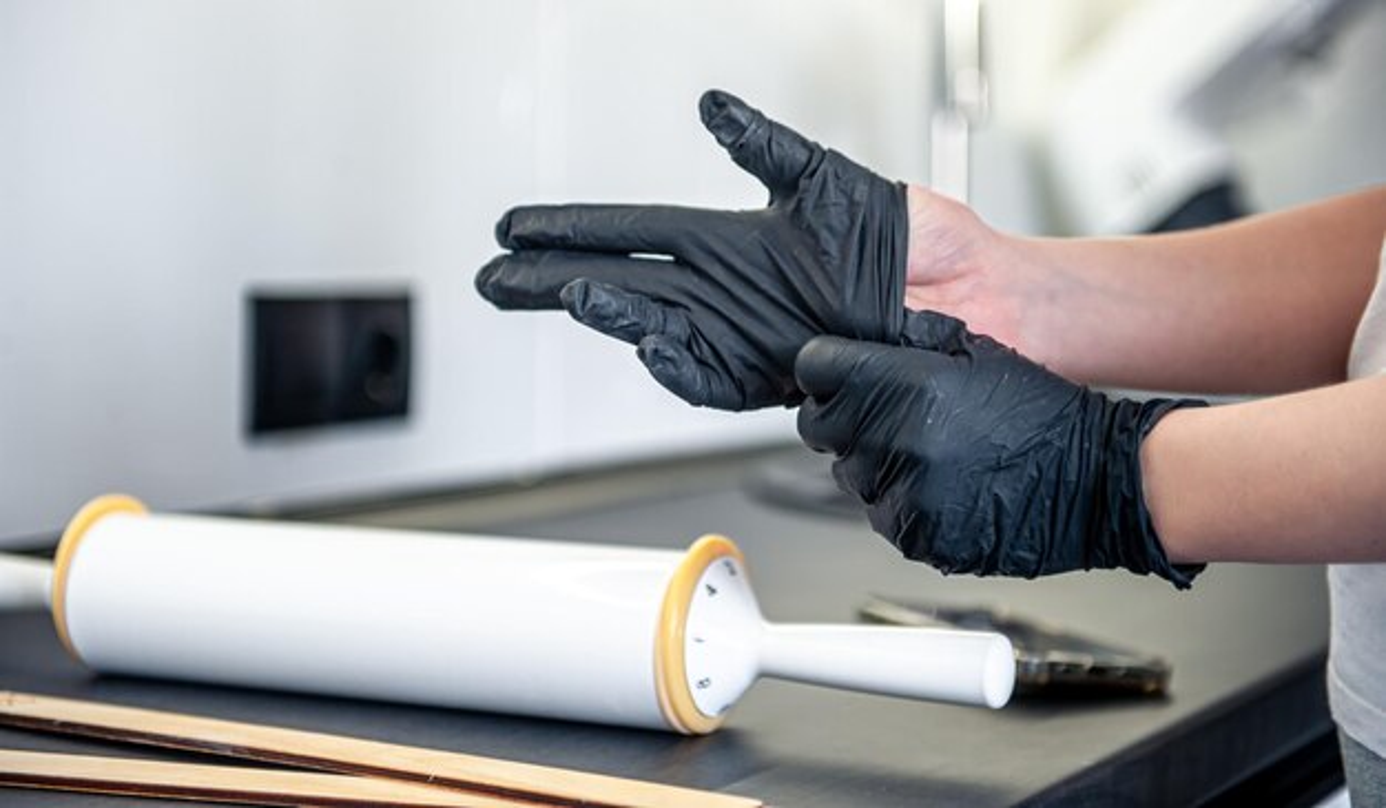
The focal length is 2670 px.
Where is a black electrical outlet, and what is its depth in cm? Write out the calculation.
Position in the image: (328, 359)
Edges: (251, 370), (408, 346)
Apparent size = sqrt((408 - 251)^2 + (370 - 346)^2) = 159 px
Actual size ≈ 9.1 cm
Distance from the camera = focal length * actual size / apparent size = 2670 * 9.1 / 159 = 152.8 cm
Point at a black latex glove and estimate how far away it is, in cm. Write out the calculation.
Position in the image: (725, 264)
Edges: (477, 286), (906, 246)
Apparent size = sqrt((906 - 477)^2 + (286 - 246)^2) = 431 px
Actual size ≈ 17.4 cm
Distance from the camera = focal length * actual size / apparent size = 2670 * 17.4 / 431 = 107.8 cm
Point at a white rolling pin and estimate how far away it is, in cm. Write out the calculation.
Position in the image: (470, 623)
Edges: (52, 583), (1008, 669)
Apparent size = sqrt((1008 - 52)^2 + (669 - 583)^2) = 960 px
Actual size ≈ 39.2 cm
Distance from the camera = focal length * actual size / apparent size = 2670 * 39.2 / 960 = 109.0 cm
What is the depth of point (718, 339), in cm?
108.3
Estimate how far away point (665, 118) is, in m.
1.83
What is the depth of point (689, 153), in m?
1.87
